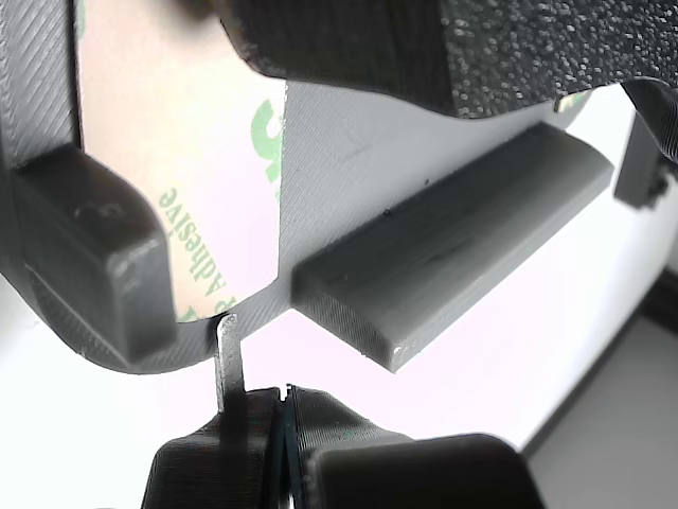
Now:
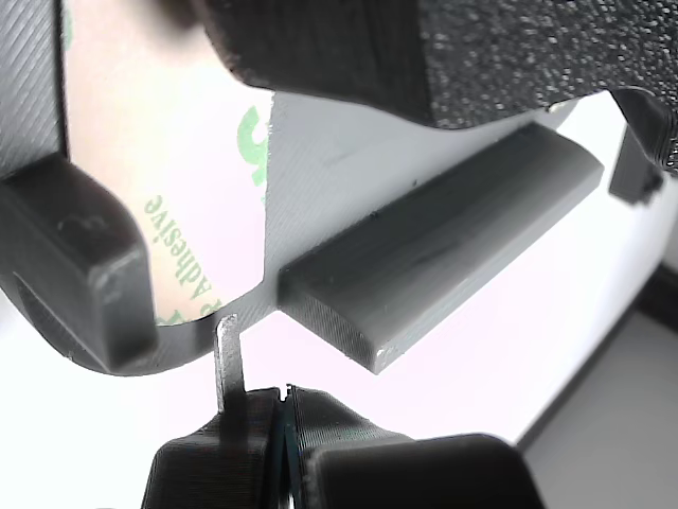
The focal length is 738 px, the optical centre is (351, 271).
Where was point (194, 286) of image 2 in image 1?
[208, 283]
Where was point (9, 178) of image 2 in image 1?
[21, 168]
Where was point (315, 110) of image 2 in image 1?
[328, 106]
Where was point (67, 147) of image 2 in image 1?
[81, 138]
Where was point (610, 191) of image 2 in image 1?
[615, 195]
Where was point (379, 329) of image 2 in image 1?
[396, 327]
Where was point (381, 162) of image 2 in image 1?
[394, 160]
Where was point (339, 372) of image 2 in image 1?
[348, 376]
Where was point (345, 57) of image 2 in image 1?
[366, 44]
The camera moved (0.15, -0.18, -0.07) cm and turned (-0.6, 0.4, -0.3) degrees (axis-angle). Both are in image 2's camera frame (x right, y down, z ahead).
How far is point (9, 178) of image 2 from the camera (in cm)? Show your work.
Match in image 1: (21, 168)
Lens distortion: too large to triangulate
Depth ≈ 6.7 cm
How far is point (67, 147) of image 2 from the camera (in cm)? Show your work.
Match in image 1: (81, 138)
Lens distortion: too large to triangulate
Depth ≈ 7.2 cm
